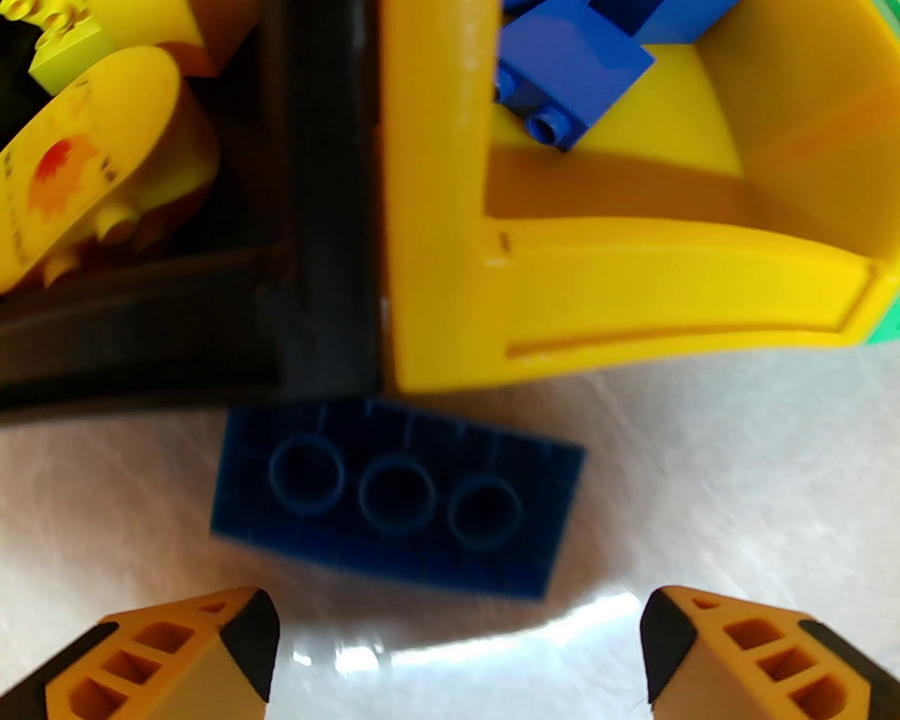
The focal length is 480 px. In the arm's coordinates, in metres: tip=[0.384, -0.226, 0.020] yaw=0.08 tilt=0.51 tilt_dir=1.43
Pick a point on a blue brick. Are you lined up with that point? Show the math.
Blue brick: pixel (467, 508)
Where the gripper would land: (416, 575)
Offset right in the picture ≈ 0.008 m
Offset up in the picture ≈ 0.020 m
Picture right, in the arm's axes = (cos(yaw), sin(yaw)) = (cos(0.08), sin(0.08)) = (0.997, 0.080)
Picture up, in the arm's axes = (-sin(yaw), cos(yaw)) = (-0.080, 0.997)
Move = offset right × picture right + offset up × picture up = 0.008 × (0.997, 0.080) + 0.020 × (-0.080, 0.997) = (0.006, 0.021) m
Target = tip + move = (0.384, -0.226) + (0.006, 0.021) = (0.390, -0.205) m
Distance to move = √(0.006² + 0.021²) = 0.022 m
Lined up (within 0.02 m)? 0.022 ≥ 0.02, so no
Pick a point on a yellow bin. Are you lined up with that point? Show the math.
Yellow bin: pixel (726, 211)
Where the gripper would land: (416, 575)
Offset right in the picture ≈ 0.086 m
Offset up in the picture ≈ 0.093 m
Picture right, in the arm's axes = (cos(yaw), sin(yaw)) = (cos(0.08), sin(0.08)) = (0.997, 0.080)
Picture up, in the arm's axes = (-sin(yaw), cos(yaw)) = (-0.080, 0.997)
Move = offset right × picture right + offset up × picture up = 0.086 × (0.997, 0.080) + 0.093 × (-0.080, 0.997) = (0.078, 0.100) m
Target = tip + move = (0.384, -0.226) + (0.078, 0.100) = (0.462, -0.126) m
Distance to move = √(0.078² + 0.100²) = 0.127 m
Lined up (within 0.02 m)? 0.127 ≥ 0.02, so no
